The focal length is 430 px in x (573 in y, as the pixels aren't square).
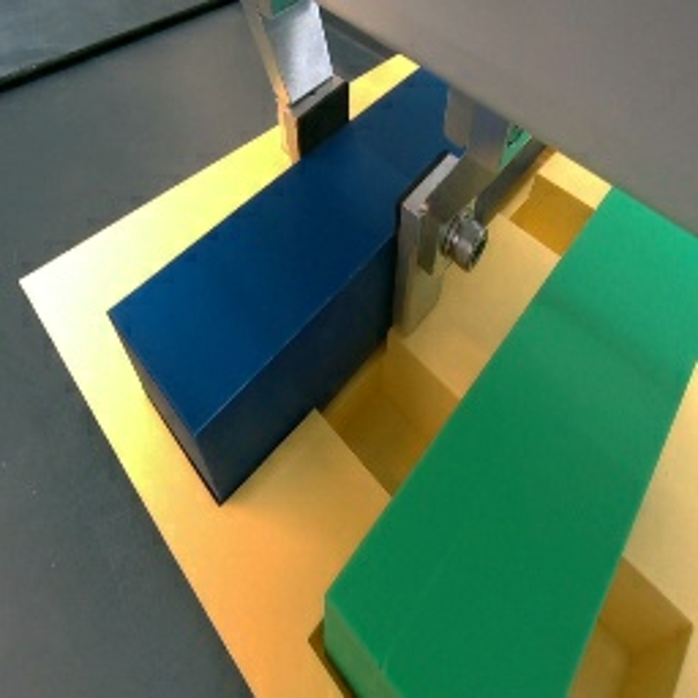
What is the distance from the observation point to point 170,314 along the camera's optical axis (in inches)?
4.00

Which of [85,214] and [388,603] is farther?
[85,214]

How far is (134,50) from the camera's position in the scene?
1.126ft

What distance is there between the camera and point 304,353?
0.104m

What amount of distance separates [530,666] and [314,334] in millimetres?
66

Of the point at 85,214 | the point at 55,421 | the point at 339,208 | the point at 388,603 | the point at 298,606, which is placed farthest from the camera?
the point at 85,214

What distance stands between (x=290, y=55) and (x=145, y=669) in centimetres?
15.1

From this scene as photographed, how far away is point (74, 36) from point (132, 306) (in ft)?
1.054

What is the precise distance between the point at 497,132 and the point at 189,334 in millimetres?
76

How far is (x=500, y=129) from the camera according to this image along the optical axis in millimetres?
89

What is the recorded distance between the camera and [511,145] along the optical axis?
9.1 cm

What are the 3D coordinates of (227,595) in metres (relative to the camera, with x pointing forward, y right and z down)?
(0.098, -0.026, 0.043)

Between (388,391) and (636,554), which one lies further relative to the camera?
(388,391)

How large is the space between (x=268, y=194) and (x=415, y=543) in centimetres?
8.3

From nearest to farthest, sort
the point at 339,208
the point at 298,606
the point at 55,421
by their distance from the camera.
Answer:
the point at 298,606, the point at 339,208, the point at 55,421

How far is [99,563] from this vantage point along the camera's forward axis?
5.95 inches

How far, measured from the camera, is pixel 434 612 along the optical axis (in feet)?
0.239

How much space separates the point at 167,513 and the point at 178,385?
0.100 feet

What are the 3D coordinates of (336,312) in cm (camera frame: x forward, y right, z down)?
(10.8, -0.1, -0.7)

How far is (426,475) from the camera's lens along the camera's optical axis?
0.279 ft

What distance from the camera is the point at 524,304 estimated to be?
148 millimetres

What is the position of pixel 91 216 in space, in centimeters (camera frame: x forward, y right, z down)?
(24.2, -14.3, -5.7)

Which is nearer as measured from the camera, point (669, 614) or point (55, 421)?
point (669, 614)
